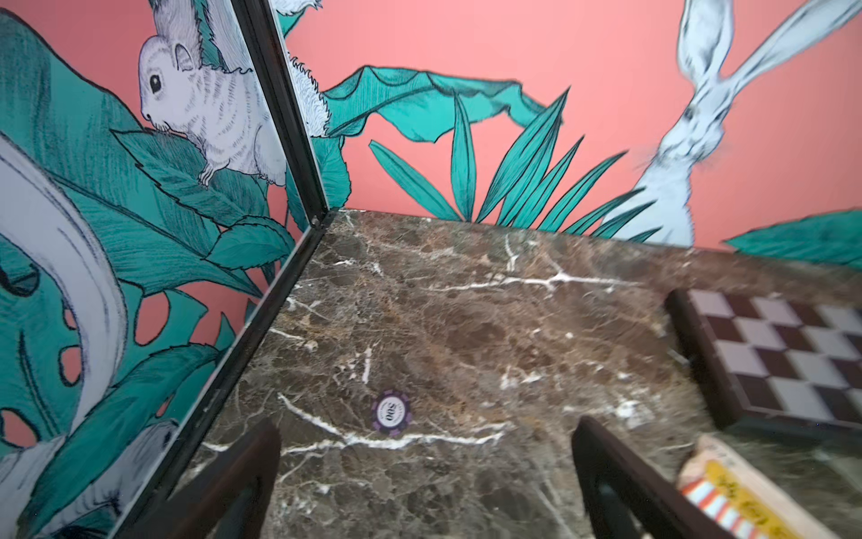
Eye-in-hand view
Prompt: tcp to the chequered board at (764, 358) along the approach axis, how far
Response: That'd be 16.1 centimeters.

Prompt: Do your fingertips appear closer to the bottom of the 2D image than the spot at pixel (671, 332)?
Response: Yes.

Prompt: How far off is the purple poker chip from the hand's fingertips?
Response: It measures 22.5 centimeters.

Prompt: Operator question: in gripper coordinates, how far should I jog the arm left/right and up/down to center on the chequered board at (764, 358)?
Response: You'd move 33.5 centimeters to the right and 12.5 centimeters down.

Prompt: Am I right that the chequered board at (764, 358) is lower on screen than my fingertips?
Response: No.

